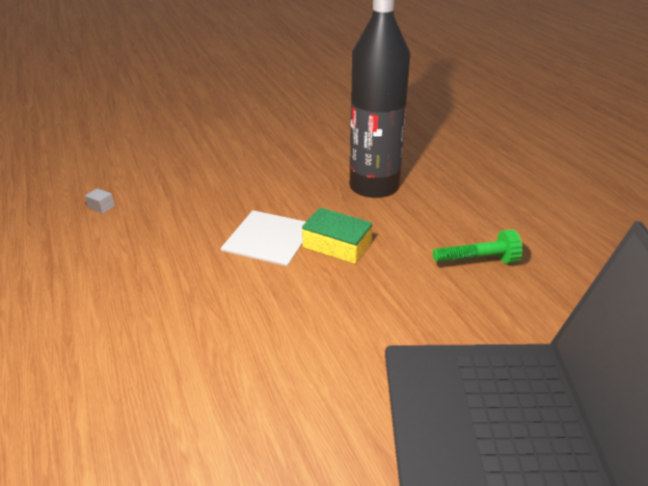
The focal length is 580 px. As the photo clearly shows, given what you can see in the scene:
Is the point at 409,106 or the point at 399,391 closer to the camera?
the point at 399,391

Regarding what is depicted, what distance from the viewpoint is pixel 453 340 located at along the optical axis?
723 mm

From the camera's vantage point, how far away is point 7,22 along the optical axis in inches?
70.02

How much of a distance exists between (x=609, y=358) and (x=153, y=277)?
584 mm

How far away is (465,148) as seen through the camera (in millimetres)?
1126

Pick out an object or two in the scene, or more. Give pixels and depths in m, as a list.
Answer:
- tile (266, 238): 0.890 m
- bottle (378, 104): 0.885 m
- sponge (337, 234): 0.837 m
- block (99, 201): 0.940 m

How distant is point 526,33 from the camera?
168.4cm

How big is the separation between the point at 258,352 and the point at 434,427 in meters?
0.23

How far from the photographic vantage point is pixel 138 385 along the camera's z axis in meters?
0.67

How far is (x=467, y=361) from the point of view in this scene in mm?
680

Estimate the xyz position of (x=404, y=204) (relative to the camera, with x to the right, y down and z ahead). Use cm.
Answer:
(13.4, -6.3, 96.8)

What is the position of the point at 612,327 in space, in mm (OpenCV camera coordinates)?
(297, 87, 596)

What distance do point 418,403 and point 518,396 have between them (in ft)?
0.36

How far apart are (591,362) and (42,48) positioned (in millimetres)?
1568

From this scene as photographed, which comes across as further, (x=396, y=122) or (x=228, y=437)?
(x=396, y=122)

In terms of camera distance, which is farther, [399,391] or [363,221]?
[363,221]

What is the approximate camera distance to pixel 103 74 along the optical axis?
1.44m

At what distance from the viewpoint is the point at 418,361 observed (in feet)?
2.24
